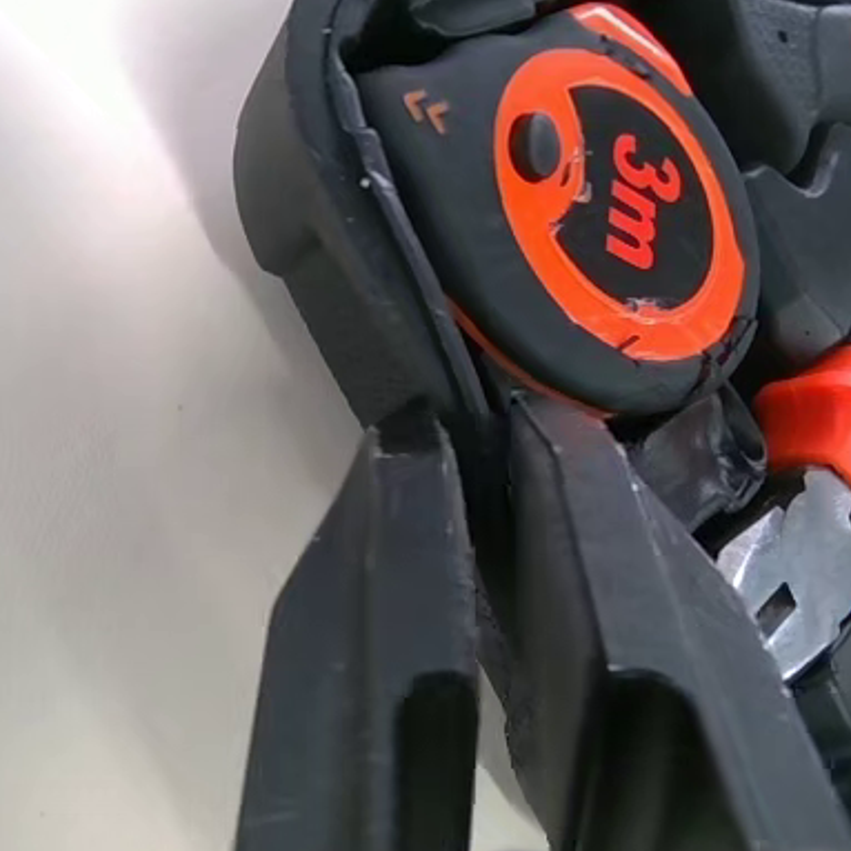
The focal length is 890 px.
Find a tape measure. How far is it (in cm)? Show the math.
Position in the image: (569, 183)
Edges: (504, 37), (670, 408)
Size in the image = √((670 - 504)² + (408 - 37)²) = 406 px
Real size ≈ 5.2 cm
Distance = focal length · real size / size in the image = 890 · 5.2 / 406 = 11.4 cm
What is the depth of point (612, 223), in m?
0.112
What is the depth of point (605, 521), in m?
0.072
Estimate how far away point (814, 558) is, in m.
0.124
